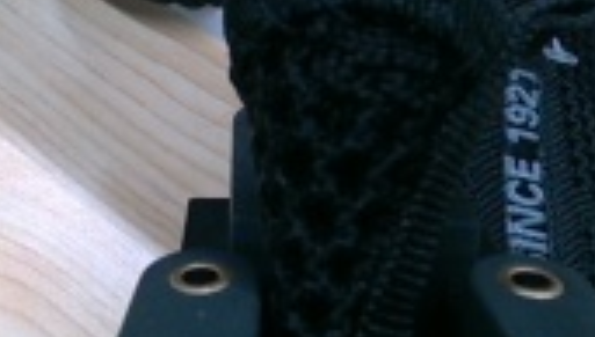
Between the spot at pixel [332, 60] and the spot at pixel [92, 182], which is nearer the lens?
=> The spot at pixel [332, 60], by the look of it.
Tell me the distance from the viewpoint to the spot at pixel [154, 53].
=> Maybe 26.1 cm.
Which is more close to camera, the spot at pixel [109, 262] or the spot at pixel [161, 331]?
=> The spot at pixel [161, 331] sits closer.
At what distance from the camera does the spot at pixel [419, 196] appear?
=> That's 8.1 cm.
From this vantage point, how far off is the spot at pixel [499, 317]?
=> Close to 7.3 cm.
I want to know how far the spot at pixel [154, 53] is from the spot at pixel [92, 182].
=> 5.6 cm
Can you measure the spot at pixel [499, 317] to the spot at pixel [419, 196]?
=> Straight line: 1.5 cm.
